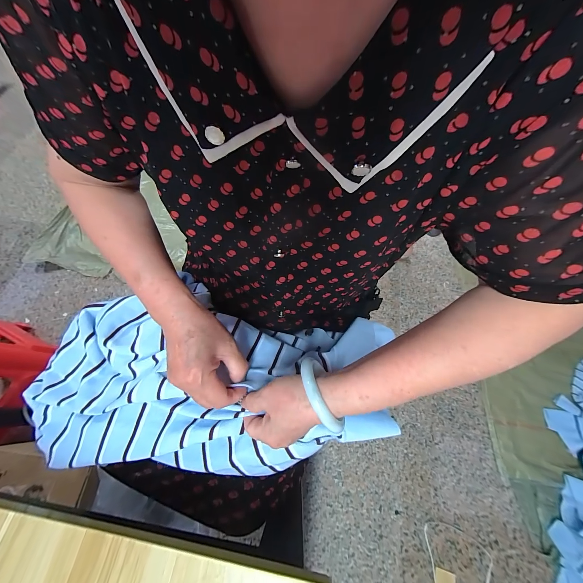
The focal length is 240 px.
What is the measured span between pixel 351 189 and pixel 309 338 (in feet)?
0.746

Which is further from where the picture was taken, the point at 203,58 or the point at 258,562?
the point at 258,562

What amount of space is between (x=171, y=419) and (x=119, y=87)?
0.324 m

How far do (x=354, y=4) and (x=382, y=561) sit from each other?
1162mm

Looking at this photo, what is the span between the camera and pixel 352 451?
0.864 meters

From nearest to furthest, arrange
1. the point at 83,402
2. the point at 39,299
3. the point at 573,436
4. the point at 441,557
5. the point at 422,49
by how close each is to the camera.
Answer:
the point at 422,49
the point at 83,402
the point at 441,557
the point at 573,436
the point at 39,299

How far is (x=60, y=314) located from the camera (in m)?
1.131

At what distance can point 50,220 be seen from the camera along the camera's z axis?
137.1 centimetres

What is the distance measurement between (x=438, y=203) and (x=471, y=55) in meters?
0.093

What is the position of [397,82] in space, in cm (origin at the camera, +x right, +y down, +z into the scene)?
(5.2, -10.2, 11.9)

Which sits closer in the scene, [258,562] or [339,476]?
[258,562]

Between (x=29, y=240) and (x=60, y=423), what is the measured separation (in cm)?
155.6

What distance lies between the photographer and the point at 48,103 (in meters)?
0.186

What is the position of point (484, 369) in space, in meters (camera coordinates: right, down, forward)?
(0.146, 0.059, 0.185)

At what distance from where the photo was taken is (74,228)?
130.7cm

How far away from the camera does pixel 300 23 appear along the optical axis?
0.116 m

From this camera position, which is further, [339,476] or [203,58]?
[339,476]

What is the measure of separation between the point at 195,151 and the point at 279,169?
60mm

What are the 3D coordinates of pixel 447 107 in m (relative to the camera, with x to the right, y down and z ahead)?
(0.082, -0.097, 0.128)

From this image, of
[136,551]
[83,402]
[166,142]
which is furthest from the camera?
[83,402]

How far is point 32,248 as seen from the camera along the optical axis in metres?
1.283

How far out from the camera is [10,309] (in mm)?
1160

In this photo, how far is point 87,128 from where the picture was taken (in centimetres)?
19.8
